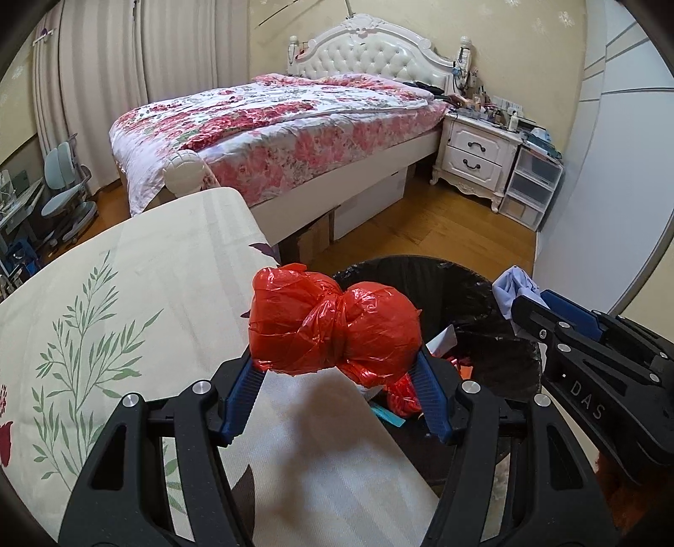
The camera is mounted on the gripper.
Q1. quick q: the crumpled red plastic bag at <332, 324> farther from cam than the surface at <544, 227>?
A1. Nope

Q2. which is deeper the table at <126, 294> or the surface at <461, 303>
A2. The surface at <461, 303>

Q3. Camera-wise, the black-lined trash bin at <470, 298> or the surface at <372, 104>, which is closer?
A3. The black-lined trash bin at <470, 298>

Q4. From the surface at <461, 303>, how far is the table at <126, 294>?
A4. Roughly 38.8 centimetres

Q5. What distance is the surface at <484, 136> from the camera at?
A5. Roughly 128.4 centimetres

